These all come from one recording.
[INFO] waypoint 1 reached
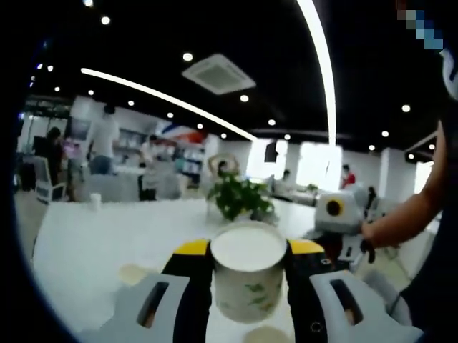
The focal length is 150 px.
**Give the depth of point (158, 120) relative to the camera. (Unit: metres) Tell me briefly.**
Point (158, 120) has a depth from the camera of 4.49 m.

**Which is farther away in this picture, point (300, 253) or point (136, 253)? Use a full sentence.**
Looking at point (300, 253) and point (136, 253), the one further back is point (136, 253).

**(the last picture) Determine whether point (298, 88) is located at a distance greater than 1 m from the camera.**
Yes

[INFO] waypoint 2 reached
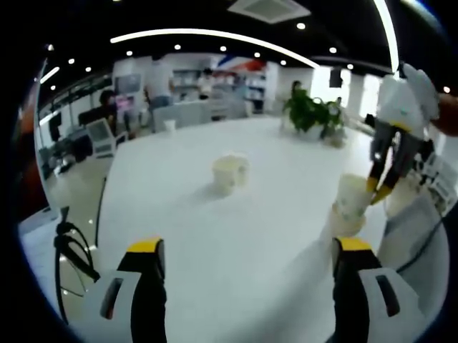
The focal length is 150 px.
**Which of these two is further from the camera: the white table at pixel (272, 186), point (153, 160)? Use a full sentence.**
Comparing point (153, 160) and the white table at pixel (272, 186), the more distant object is point (153, 160).

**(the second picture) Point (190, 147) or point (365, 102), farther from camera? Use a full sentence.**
Depth comparison of point (190, 147) and point (365, 102): the farther is point (365, 102).

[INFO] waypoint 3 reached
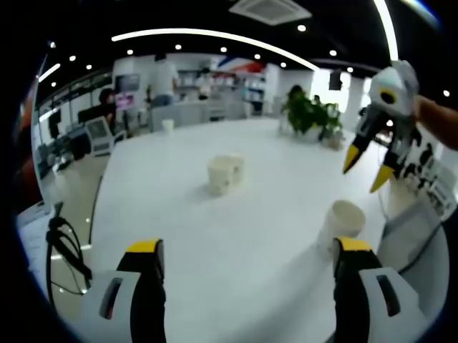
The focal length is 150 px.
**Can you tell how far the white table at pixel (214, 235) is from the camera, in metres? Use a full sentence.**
The z-distance from the camera to the white table at pixel (214, 235) is 0.28 m.

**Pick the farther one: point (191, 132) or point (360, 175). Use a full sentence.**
Of point (191, 132) and point (360, 175), the more remote from the camera is point (191, 132).

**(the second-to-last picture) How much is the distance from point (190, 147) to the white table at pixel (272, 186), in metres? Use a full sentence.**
The real-world distance between point (190, 147) and the white table at pixel (272, 186) is approximately 0.44 m.

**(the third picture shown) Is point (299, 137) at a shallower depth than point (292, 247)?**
No

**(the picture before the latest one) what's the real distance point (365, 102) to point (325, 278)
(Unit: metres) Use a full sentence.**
Measured point to point, point (365, 102) and point (325, 278) are 5.51 m apart.

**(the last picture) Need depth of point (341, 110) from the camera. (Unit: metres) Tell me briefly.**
The range from the camera to point (341, 110) is 4.12 m.

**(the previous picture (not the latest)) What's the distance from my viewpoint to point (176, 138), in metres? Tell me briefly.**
Judging by eye, point (176, 138) is 0.77 m from the camera.

